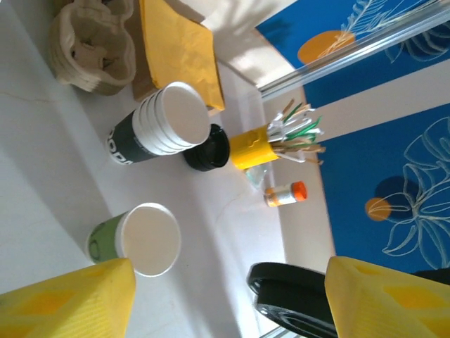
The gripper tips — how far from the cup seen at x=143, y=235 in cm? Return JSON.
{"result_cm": 26.5}

